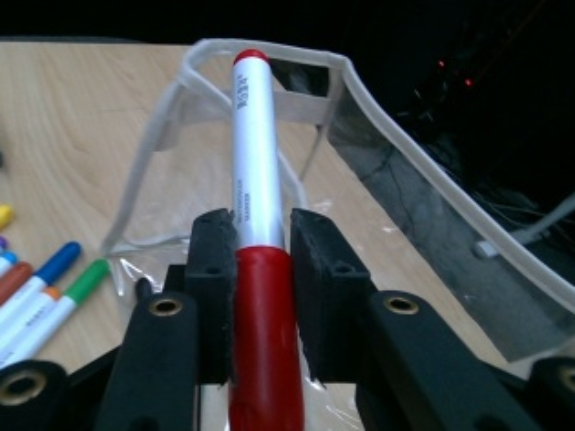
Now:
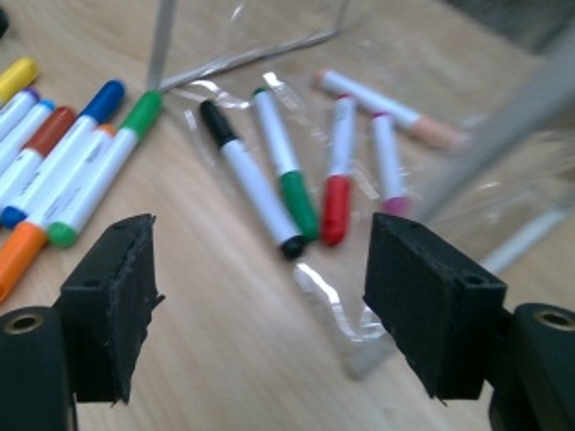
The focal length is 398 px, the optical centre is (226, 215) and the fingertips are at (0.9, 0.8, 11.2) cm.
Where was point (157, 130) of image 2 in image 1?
[97, 296]
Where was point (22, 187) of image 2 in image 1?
out of view
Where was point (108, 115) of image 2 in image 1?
[59, 276]
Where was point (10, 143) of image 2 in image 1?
out of view
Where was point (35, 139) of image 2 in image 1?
out of view
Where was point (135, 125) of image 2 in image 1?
[76, 294]
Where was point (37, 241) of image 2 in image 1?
out of view
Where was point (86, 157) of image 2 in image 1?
[27, 321]
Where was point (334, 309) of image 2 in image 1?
out of view
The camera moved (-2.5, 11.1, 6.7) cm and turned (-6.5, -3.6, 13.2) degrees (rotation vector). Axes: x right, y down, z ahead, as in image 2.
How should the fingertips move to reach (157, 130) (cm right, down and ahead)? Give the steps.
Same point in image 1: (97, 296)
Lens distortion: small
Without the rotation = (97, 296) rotated by (6.5, 3.6, -13.2) degrees = (142, 273)
Parallax in y = 273 - 130 = 143 px
Pixels from centre = 273 - 215 = 58 px
Depth = (focal length × move down - pixels from centre × move ahead) / parallax = (398 × 11.1 - 58 × 6.7) / 143 = (4417.8 - 388.6) / 143 = 4029.2 / 143 = 28.2 cm
Right of the camera = (x - centre x) × depth / focal length = (157 - 226) × 28.2 / 398 = -4.9 cm
Down from the camera = (y - centre y) × depth / focal length = (130 - 215) × 28.2 / 398 = -6.0 cm
Offset = (right, down, depth) - fingertips = (-4.9, -6.0, 28.2) - (0.9, 0.8, 11.2) = (-5.8, -6.8, 17.0) cm
Between the fingers? no
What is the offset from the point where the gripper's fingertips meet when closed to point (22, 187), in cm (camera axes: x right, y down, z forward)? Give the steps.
Same point in image 1: out of view, so can't triangulate
Depth ≈ 22.9 cm
Right of the camera = (x - centre x) × depth / focal length = (22 - 226) × 22.9 / 398 = -11.7 cm
Down from the camera = (y - centre y) × depth / focal length = (187 - 215) × 22.9 / 398 = -1.6 cm
Offset = (right, down, depth) - fingertips = (-11.7, -1.6, 22.9) - (0.9, 0.8, 11.2) = (-12.6, -2.4, 11.7) cm
Between the fingers? no
